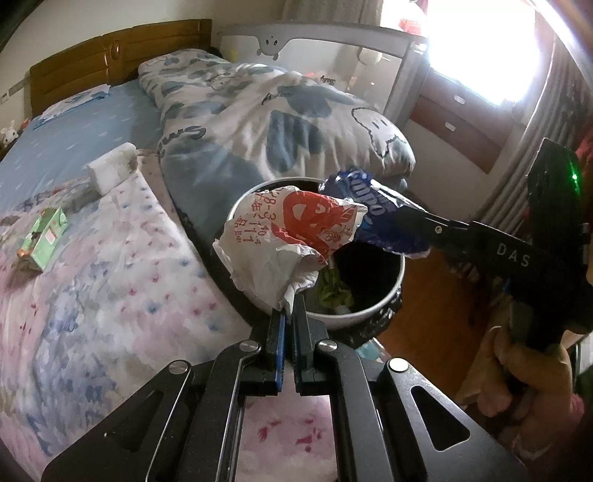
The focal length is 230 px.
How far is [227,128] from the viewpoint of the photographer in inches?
14.28

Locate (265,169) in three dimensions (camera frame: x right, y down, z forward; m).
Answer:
(-0.030, -0.111, 0.331)

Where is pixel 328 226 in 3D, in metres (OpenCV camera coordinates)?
(0.021, -0.008, 0.110)

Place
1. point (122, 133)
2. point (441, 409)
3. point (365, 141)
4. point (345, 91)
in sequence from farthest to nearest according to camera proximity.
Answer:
point (345, 91) > point (122, 133) > point (365, 141) > point (441, 409)

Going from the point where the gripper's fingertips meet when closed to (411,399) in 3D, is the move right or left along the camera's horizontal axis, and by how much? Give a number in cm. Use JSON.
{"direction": "right", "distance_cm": 3.7}

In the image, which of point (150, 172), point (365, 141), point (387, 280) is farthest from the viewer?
point (365, 141)

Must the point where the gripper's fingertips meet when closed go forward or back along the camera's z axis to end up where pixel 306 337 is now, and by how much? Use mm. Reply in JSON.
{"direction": "back", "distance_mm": 47}

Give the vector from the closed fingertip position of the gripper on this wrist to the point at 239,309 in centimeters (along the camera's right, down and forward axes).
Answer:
(-4.0, 2.2, 6.1)

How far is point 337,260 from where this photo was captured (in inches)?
13.49

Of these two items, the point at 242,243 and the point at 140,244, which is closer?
the point at 242,243

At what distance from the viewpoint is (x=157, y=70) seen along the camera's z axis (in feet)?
3.56

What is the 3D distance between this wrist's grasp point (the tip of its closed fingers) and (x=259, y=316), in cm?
7.5

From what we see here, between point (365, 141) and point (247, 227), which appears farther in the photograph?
point (365, 141)

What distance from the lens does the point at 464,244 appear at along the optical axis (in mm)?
100

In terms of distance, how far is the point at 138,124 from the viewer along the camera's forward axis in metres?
0.63

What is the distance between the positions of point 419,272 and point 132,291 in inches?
52.35

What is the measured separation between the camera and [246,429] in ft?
0.40

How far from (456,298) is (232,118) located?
1.41 meters

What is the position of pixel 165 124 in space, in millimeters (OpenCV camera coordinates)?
(-316, -313, 482)

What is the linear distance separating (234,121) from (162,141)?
0.469 ft

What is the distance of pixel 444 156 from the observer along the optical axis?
1.10 meters

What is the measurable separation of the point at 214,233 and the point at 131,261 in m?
0.12

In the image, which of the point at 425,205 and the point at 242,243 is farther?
the point at 425,205

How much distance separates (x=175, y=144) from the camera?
1.075 feet

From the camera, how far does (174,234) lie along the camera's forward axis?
0.755 feet

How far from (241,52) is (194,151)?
1.53m

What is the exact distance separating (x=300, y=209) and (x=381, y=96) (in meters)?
0.83
